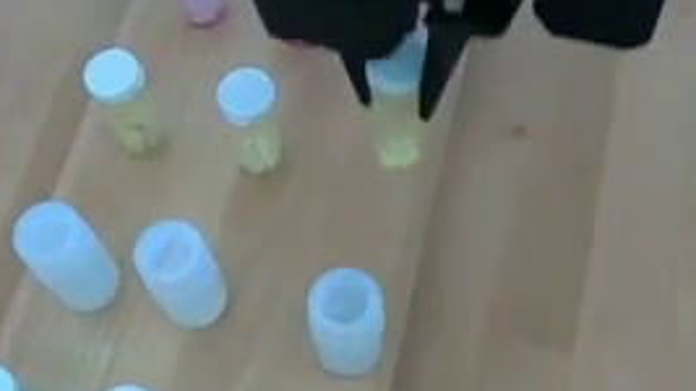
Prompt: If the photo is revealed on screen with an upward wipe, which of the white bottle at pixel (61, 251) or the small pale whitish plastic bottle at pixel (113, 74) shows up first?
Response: the white bottle

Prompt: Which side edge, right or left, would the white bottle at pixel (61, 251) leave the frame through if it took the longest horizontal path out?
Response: right

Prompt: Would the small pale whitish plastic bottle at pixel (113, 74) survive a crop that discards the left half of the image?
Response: no

